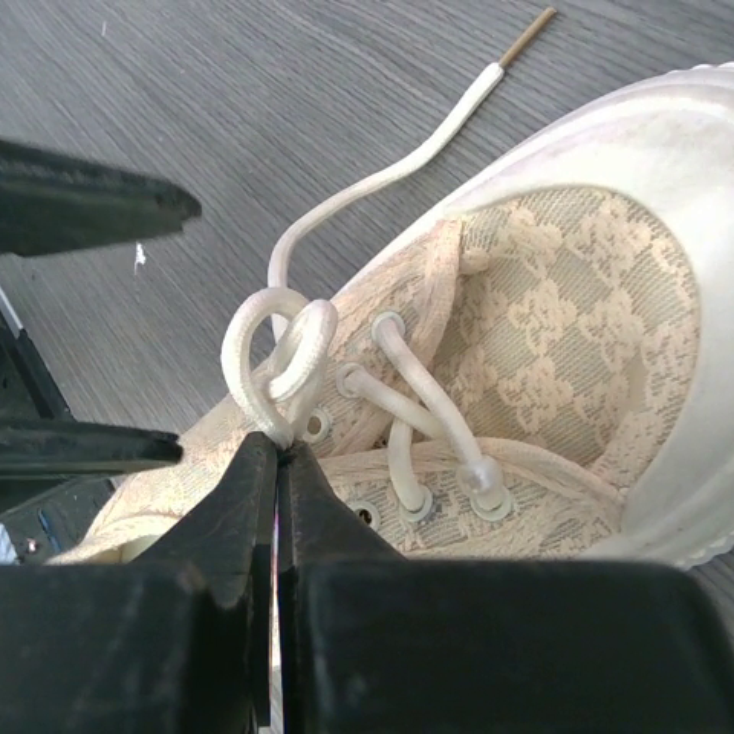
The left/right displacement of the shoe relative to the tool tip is 6.8 cm to the right.
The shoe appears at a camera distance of 12.1 cm.
